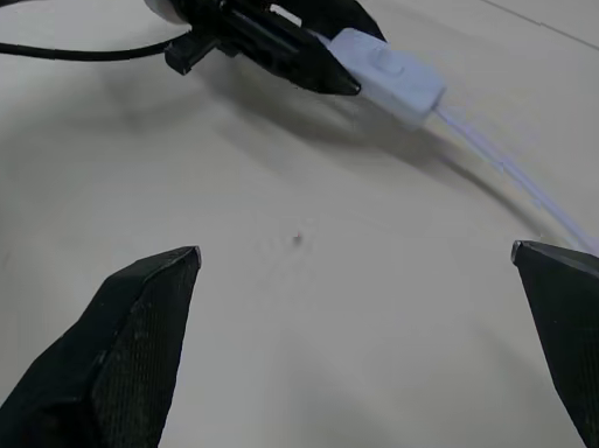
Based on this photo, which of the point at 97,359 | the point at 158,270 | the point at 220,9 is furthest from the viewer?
the point at 220,9

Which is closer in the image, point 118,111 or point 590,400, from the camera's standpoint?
point 590,400

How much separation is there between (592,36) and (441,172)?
6.00 inches

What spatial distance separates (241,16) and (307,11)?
0.04 metres

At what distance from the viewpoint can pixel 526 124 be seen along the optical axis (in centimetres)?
25.1

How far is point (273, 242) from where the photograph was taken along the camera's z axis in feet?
0.76

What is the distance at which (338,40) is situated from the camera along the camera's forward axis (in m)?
0.22

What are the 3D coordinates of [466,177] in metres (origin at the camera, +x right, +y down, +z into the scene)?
(0.087, -0.024, 0.237)

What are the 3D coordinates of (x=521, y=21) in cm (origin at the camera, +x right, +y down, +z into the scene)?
(15.0, -13.7, 30.4)

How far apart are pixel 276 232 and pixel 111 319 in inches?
6.63

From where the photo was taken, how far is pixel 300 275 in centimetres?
21.8

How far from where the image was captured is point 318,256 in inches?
8.80

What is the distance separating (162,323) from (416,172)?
190 mm

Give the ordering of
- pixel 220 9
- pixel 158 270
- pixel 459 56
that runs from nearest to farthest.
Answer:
pixel 158 270 < pixel 220 9 < pixel 459 56

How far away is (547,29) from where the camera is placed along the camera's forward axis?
29.6 cm

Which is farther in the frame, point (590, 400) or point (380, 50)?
point (380, 50)

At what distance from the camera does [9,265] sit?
0.800ft

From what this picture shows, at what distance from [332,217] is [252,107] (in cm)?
9.8

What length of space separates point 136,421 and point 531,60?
303 millimetres

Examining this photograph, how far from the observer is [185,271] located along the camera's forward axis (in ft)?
0.31

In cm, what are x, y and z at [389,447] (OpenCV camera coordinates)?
(2.9, 7.3, 14.9)

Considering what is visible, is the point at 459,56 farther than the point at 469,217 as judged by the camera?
Yes

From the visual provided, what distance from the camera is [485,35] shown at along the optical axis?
30.0 cm
